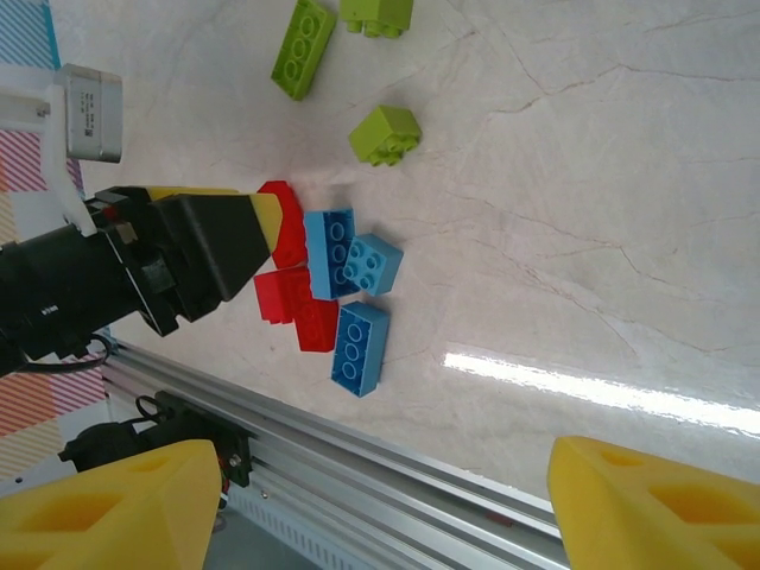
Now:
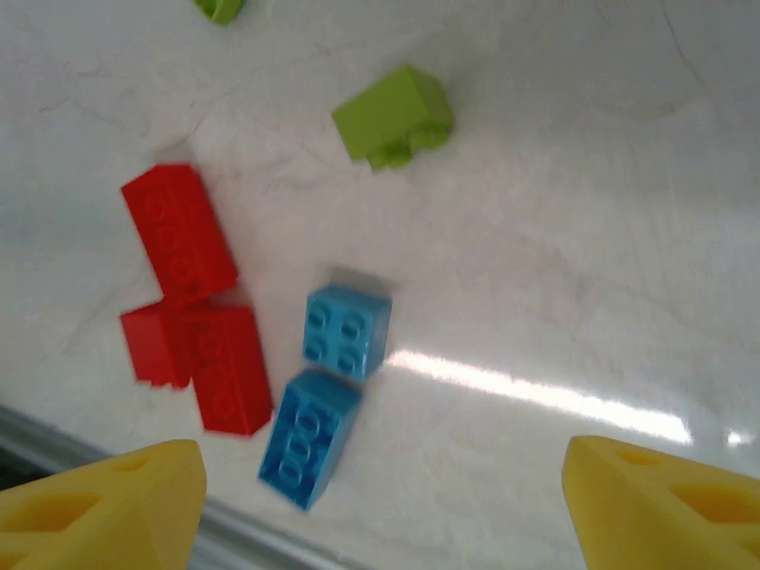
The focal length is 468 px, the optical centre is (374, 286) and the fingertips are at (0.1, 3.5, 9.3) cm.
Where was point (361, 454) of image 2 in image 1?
[396, 361]
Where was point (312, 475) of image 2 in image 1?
[361, 369]
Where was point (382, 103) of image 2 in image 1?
[370, 127]
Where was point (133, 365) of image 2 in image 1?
[261, 310]
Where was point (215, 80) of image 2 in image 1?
[299, 131]
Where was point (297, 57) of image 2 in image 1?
[339, 111]
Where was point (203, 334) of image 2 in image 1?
[300, 284]
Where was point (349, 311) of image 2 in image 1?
[372, 252]
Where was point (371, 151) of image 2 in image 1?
[369, 155]
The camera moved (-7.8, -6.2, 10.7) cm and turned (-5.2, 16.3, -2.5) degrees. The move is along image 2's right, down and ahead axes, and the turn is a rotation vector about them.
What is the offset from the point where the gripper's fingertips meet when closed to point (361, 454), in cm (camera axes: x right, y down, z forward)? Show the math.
Same point in image 1: (396, 361)
Lens distortion: small
With the camera's turn undone = (396, 361) rotated by (5.2, -16.3, 2.5) degrees = (259, 317)
Parallax in y = 317 − 454 = -137 px
Pixels from centre = 317 − 286 = 31 px
Depth = (focal length × move down − pixels from centre × move ahead) / parallax = (468 × (-6.2) − 31 × 10.7) / (-137) = (-2901.6 − 331.7) / (-137) = -3233.3 / (-137) = 23.6 cm
Right of the camera = (x − centre x) × depth / focal length = (361 − 374) × 23.6 / 468 = -0.7 cm
Down from the camera = (y − centre y) × depth / focal length = (454 − 286) × 23.6 / 468 = 8.5 cm
Offset = (right, down, depth) − fingertips = (-0.7, 8.5, 23.6) − (0.1, 3.5, 9.3) = (-0.8, 5.0, 14.3) cm
Would closing now pinch that exact spot? no
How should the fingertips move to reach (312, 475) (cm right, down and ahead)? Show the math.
Same point in image 1: (361, 369)
Lens distortion: small
With the camera's turn undone = (361, 369) rotated by (5.2, -16.3, 2.5) degrees = (221, 325)
Parallax in y = 325 − 475 = -150 px
Pixels from centre = 325 − 286 = 39 px
Depth = (focal length × move down − pixels from centre × move ahead) / parallax = (468 × (-6.2) − 39 × 10.7) / (-150) = (-2901.6 − 417.3) / (-150) = -3318.9 / (-150) = 22.1 cm
Right of the camera = (x − centre x) × depth / focal length = (312 − 374) × 22.1 / 468 = -2.9 cm
Down from the camera = (y − centre y) × depth / focal length = (475 − 286) × 22.1 / 468 = 8.9 cm
Offset = (right, down, depth) − fingertips = (-2.9, 8.9, 22.1) − (0.1, 3.5, 9.3) = (-3.0, 5.4, 12.8) cm
Would closing now pinch that exact spot? no
